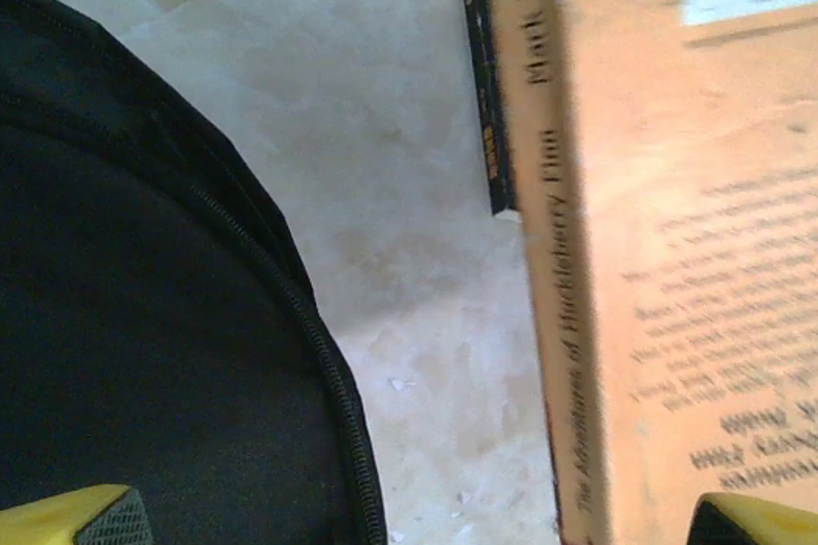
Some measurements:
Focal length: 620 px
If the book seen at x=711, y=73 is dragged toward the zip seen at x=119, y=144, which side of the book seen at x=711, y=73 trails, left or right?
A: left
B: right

B: right

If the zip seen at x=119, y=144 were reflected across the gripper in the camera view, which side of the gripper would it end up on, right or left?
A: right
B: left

A: right

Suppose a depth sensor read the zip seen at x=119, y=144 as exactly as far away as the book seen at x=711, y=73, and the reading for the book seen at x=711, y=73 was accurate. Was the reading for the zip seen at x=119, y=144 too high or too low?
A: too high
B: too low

B: too low

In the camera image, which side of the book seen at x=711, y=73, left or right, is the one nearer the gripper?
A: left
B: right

A: left

